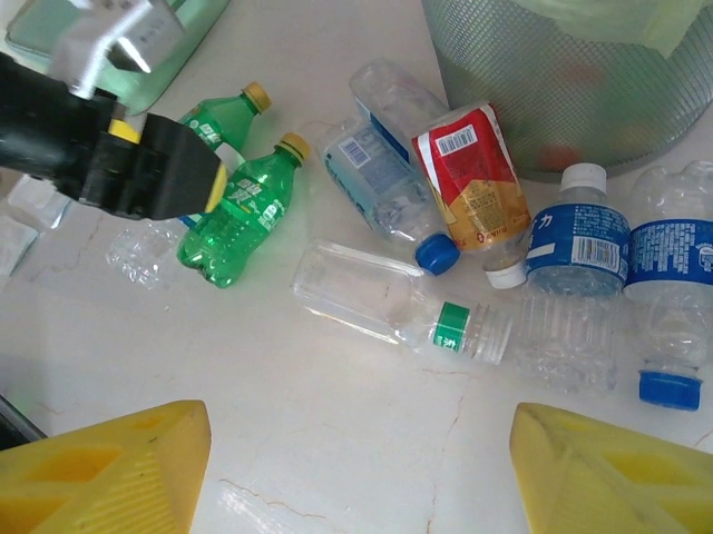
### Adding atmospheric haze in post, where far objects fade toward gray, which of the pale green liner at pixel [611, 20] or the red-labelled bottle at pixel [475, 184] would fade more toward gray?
The red-labelled bottle

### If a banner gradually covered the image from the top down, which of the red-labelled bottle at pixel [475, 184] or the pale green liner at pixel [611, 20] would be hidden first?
The pale green liner

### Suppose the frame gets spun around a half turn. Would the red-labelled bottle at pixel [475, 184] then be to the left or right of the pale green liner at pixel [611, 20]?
Right

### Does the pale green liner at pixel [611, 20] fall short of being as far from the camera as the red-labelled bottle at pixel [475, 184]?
Yes

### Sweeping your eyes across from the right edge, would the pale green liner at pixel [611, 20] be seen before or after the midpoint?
Before

